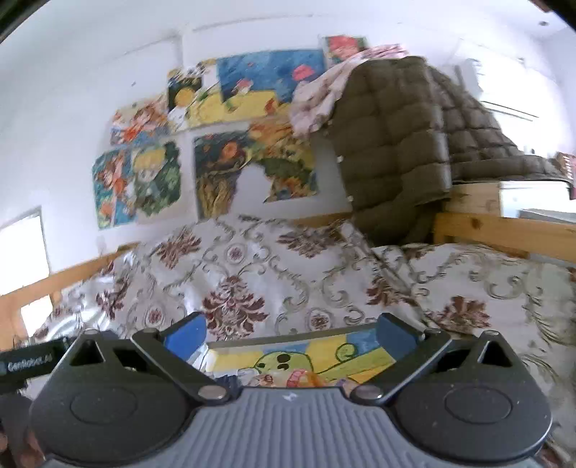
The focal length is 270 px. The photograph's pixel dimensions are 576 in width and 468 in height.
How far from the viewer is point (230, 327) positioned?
1.822 ft

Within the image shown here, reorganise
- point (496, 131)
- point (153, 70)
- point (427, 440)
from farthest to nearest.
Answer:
point (153, 70), point (496, 131), point (427, 440)

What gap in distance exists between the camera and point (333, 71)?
804 mm

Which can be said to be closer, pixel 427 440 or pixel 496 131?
pixel 427 440

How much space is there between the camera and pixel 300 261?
2.257 ft

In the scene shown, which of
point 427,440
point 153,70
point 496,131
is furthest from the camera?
point 153,70

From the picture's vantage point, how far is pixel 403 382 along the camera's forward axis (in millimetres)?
58

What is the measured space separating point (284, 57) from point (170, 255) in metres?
1.040

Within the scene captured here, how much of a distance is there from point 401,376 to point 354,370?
0.357m

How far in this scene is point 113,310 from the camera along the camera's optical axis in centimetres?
58.6

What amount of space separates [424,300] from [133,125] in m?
1.367

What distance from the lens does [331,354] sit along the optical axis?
429mm

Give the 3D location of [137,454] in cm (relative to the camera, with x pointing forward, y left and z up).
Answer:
(3.1, 2.8, -3.7)

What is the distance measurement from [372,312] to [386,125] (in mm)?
520

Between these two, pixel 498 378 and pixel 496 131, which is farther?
pixel 496 131

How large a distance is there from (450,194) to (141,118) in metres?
1.303

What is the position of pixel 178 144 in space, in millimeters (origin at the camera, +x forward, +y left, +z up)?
(1071, 517, 481)

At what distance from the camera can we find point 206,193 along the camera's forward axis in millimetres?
1117

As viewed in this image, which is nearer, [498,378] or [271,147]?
[498,378]

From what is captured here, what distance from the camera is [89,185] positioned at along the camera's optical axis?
3.459ft

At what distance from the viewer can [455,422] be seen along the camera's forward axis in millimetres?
39

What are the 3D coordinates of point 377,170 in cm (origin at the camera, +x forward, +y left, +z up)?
(74.8, -25.6, 23.9)

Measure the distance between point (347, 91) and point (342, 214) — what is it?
0.512m
